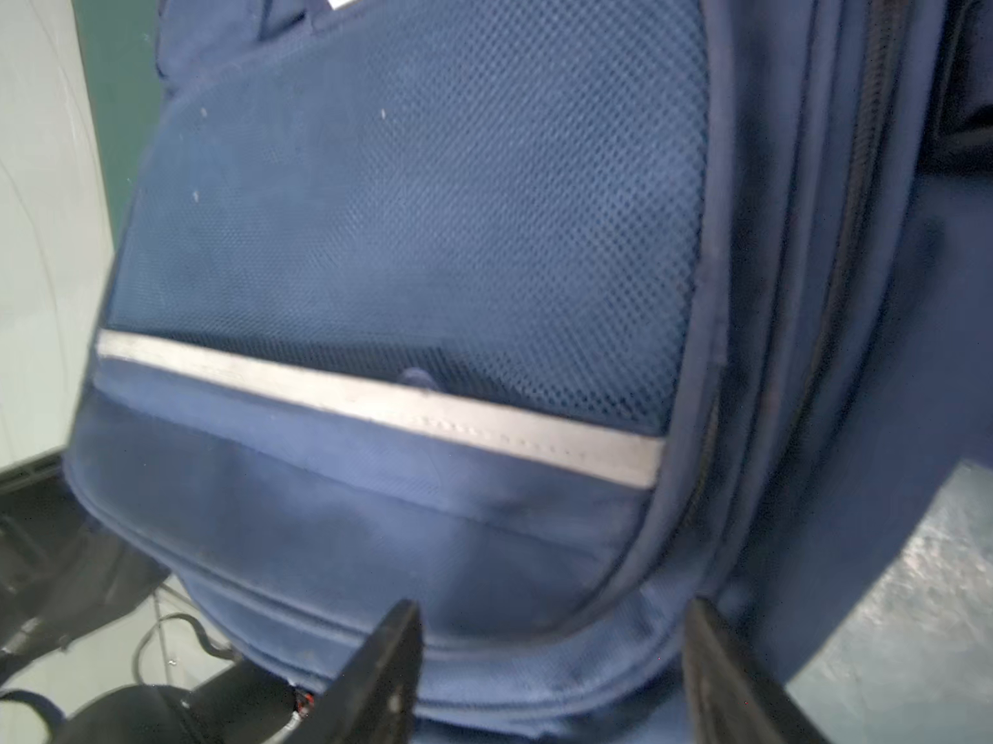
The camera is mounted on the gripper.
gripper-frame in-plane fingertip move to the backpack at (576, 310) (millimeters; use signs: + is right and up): 9, 61
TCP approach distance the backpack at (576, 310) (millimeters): 24
